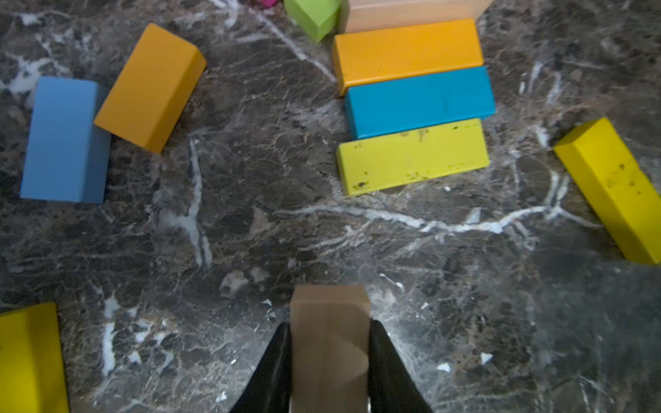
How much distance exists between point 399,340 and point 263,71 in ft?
0.582

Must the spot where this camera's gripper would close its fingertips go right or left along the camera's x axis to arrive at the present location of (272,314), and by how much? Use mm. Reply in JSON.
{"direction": "left", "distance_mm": 31}

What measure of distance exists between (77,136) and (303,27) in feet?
0.451

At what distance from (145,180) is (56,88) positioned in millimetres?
58

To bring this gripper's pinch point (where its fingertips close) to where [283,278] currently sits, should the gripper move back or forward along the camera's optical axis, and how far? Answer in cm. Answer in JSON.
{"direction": "forward", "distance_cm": 4.3}

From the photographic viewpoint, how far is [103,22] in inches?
5.46

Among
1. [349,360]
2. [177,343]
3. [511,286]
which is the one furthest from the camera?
[511,286]

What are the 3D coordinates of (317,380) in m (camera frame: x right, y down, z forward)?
(-0.003, 0.062, 0.085)

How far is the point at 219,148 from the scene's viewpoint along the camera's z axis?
0.139 meters

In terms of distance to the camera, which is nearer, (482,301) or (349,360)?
(349,360)

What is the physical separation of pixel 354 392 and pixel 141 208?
0.461 ft

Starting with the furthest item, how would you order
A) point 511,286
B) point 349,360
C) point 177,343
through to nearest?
point 511,286
point 177,343
point 349,360

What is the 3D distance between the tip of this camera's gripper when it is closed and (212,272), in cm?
7.7

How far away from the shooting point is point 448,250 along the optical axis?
0.149m

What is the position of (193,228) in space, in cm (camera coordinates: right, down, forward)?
(-7.6, 1.5, 13.5)

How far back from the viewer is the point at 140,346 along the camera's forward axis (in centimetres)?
12.8

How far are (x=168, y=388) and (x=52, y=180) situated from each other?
11.9 cm

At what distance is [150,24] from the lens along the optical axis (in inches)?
4.96

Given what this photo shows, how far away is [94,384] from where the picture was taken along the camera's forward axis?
12.5 centimetres

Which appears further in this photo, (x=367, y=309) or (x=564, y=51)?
(x=564, y=51)

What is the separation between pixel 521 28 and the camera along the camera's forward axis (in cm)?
16.6

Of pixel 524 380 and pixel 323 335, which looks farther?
pixel 524 380

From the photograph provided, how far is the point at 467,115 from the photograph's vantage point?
0.141 m

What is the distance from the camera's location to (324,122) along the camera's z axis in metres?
0.147

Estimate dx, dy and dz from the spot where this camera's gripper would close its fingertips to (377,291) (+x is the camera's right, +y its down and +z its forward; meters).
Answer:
(0.033, 0.002, 0.048)

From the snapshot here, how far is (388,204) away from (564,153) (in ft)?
0.413

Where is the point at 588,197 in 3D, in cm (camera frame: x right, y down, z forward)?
(18.0, -0.2, 15.7)
